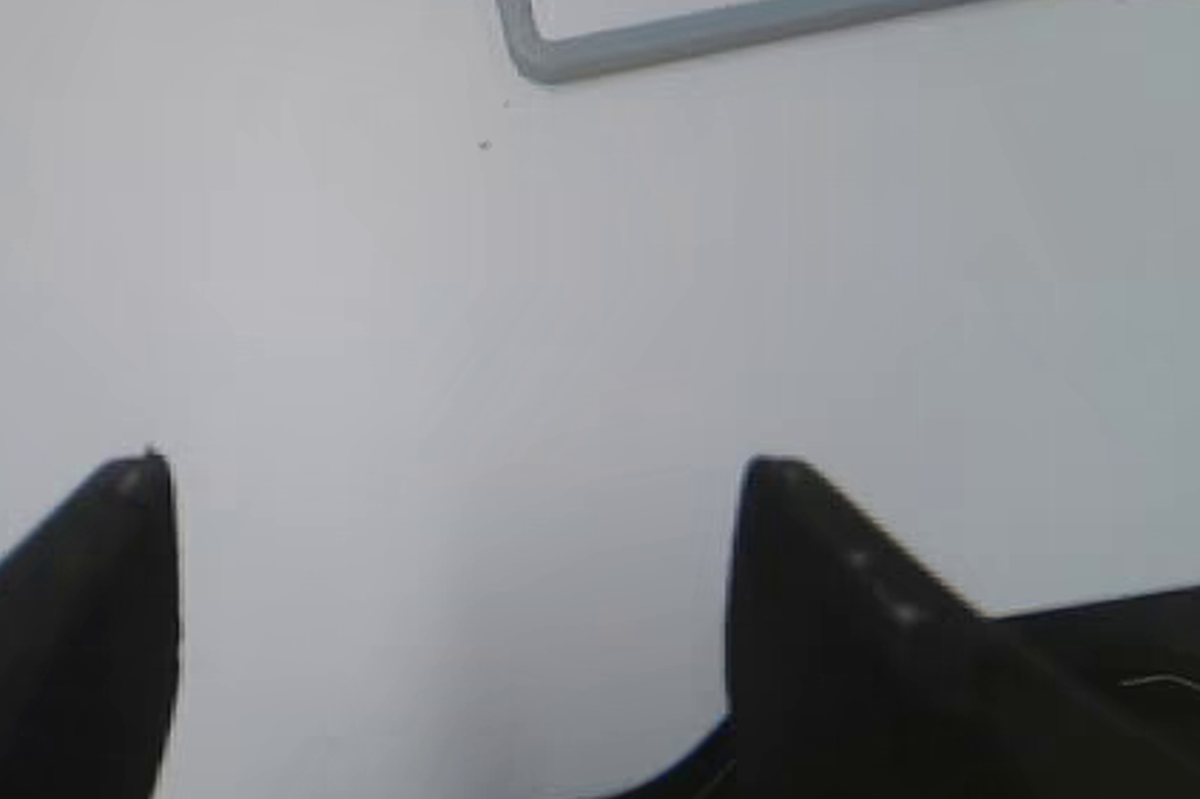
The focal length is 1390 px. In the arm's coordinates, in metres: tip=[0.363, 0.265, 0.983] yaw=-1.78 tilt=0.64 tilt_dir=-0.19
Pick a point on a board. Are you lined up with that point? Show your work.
Board: at (789, 24)
Going straight down, the gripper lands at: (446, 591)
Gap right in the picture ≈ 0.088 m
Gap up in the picture ≈ 0.143 m
Picture right, in the arm's axes = (cos(yaw), sin(yaw)) = (cos(-1.78), sin(-1.78)) = (-0.208, -0.978)
Picture up, in the arm's axes = (-sin(yaw), cos(yaw)) = (0.978, -0.208)
Move = gap right × picture right + gap up × picture up = 0.088 × (-0.208, -0.978) + 0.143 × (0.978, -0.208) = (0.122, -0.116) m
New position = tip + move = (0.363, 0.265) + (0.122, -0.116) = (0.485, 0.149) m
Distance to move = √(0.122² + (-0.116)²) = 0.168 m
Lined up (within 0.02 m)? 0.168 ≥ 0.02, so no
